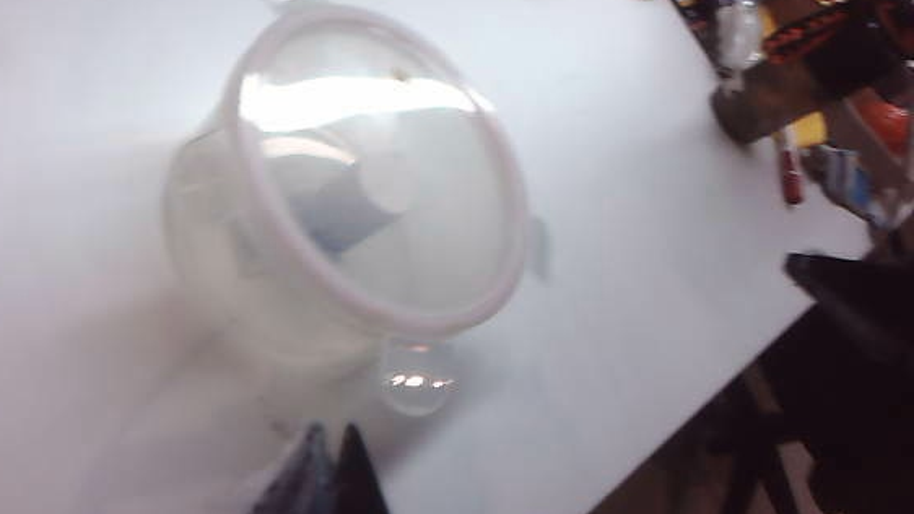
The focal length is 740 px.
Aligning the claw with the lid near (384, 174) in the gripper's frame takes 0.3 centimetres to the left and 8.4 centimetres down.
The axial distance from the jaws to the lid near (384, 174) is 21.7 centimetres.
